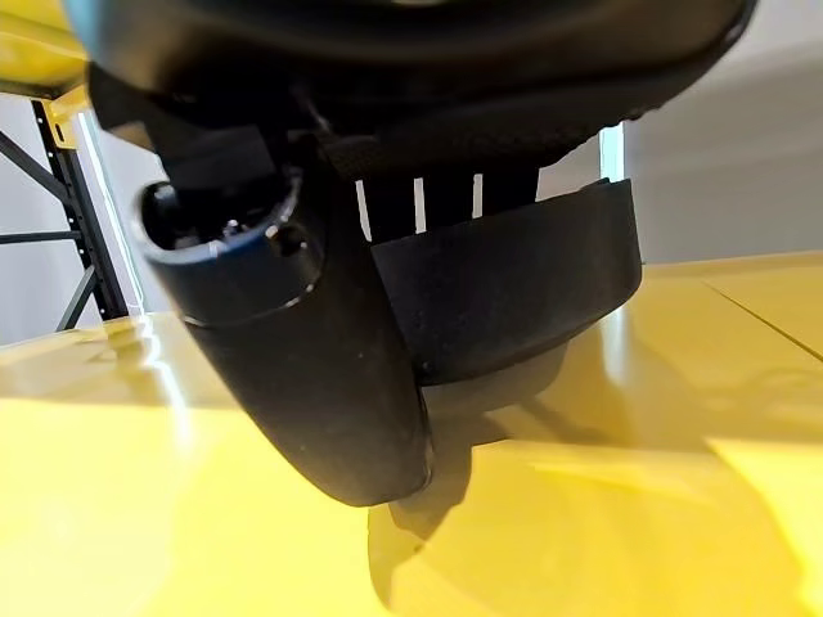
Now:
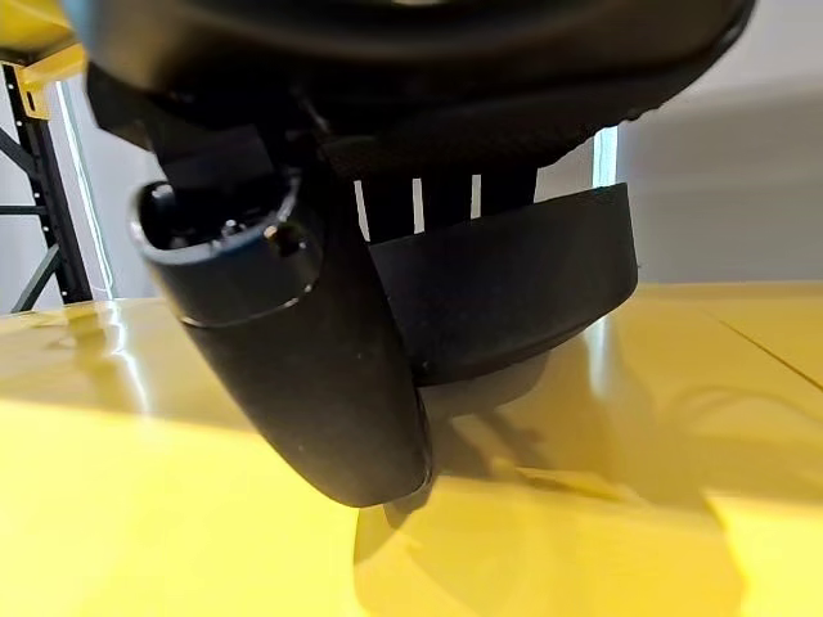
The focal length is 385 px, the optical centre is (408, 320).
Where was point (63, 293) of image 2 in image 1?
[102, 311]
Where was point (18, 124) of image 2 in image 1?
[49, 154]
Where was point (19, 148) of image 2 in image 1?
[52, 177]
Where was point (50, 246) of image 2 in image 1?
[87, 267]
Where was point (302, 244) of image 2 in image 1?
on the gripper
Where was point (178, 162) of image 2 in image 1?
on the gripper
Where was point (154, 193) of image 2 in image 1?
on the gripper
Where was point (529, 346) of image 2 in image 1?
on the gripper
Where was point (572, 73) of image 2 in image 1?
on the gripper
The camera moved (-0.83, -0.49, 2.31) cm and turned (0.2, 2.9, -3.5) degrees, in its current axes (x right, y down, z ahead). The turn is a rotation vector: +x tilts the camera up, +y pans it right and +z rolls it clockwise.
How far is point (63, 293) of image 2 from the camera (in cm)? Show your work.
Match in image 1: (102, 311)
Lens distortion: small
Corrected for the turn = (102, 311) rotated by (-0.2, -2.9, 3.5) degrees = (70, 292)
Shift in x = 70 − 63 = 7 px, too small to triangulate
Estimated depth ≈ 70.6 cm
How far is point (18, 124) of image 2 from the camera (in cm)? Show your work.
Match in image 1: (49, 154)
Lens distortion: small
Corrected for the turn = (49, 154) rotated by (-0.2, -2.9, 3.5) degrees = (23, 124)
Shift in x = 23 − 18 = 5 px, too small to triangulate
Estimated depth ≈ 65.2 cm
